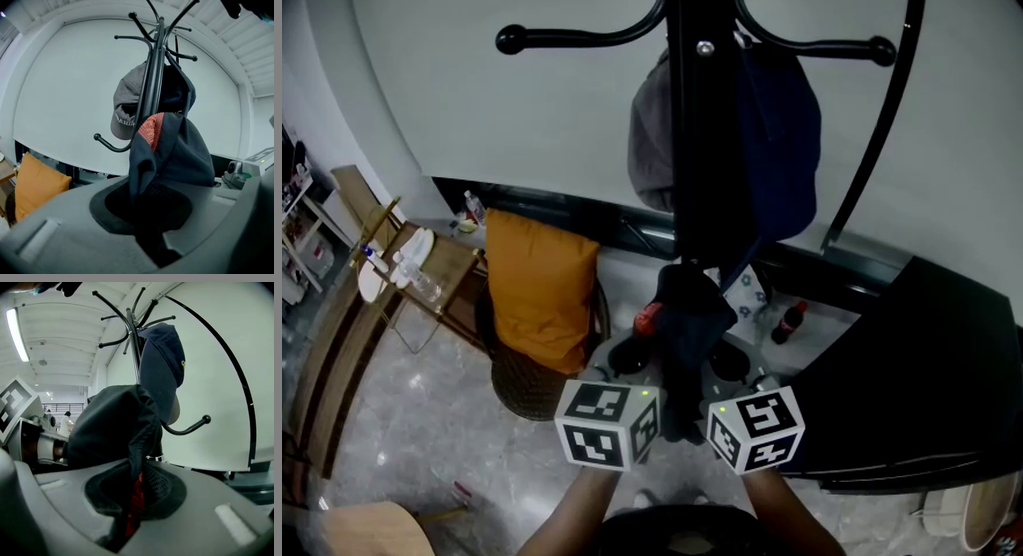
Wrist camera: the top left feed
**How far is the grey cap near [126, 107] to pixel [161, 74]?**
12.1 centimetres

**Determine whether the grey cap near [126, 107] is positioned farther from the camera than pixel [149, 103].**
Yes

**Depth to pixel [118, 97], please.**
19.8 centimetres

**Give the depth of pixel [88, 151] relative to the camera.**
51.0 centimetres

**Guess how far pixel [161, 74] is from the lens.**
15.9 centimetres

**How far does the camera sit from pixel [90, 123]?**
50.1 centimetres

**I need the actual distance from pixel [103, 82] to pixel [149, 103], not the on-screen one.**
53.2 centimetres

